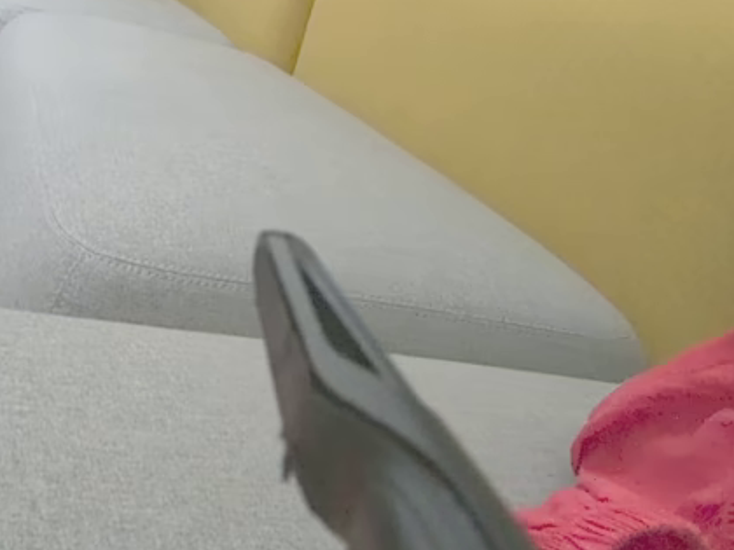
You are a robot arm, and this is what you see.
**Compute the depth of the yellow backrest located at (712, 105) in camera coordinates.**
90.6 cm

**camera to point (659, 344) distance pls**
90.6 cm

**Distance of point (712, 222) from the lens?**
88.7 cm

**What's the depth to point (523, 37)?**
114.3 cm

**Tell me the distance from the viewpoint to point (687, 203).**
90.9 cm

